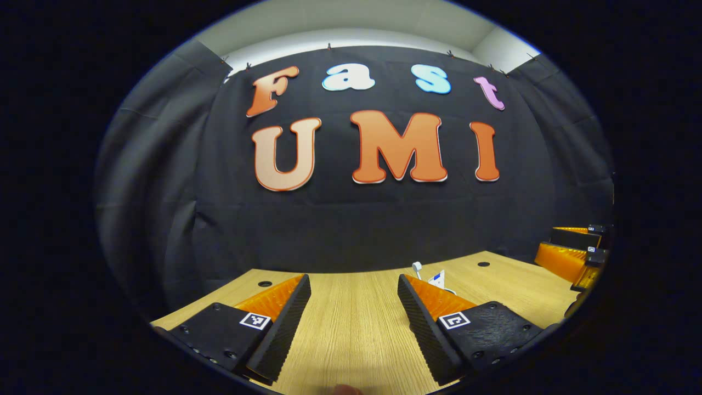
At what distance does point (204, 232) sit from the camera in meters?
0.737

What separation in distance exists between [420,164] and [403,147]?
0.109m

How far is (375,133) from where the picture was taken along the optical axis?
0.675 meters

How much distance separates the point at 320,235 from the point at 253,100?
856 mm

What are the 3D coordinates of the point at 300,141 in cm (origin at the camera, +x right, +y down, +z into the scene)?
(-21.2, -29.2, 69.9)

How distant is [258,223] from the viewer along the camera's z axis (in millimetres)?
738

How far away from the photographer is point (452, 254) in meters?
0.716

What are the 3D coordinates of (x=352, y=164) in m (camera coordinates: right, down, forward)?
(0.012, -0.168, 0.699)

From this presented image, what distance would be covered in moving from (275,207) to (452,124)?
0.929m

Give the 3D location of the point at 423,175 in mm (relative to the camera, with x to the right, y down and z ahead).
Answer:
(311, -120, 680)

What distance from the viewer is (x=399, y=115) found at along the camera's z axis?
667 millimetres

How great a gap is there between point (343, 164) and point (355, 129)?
0.598 feet

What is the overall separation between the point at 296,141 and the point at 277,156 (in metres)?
0.115

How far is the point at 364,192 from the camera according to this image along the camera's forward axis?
0.711 metres

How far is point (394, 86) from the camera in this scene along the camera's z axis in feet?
2.135

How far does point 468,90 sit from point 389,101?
0.526 m

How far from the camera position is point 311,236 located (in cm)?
73.8

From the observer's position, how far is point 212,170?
0.716 m
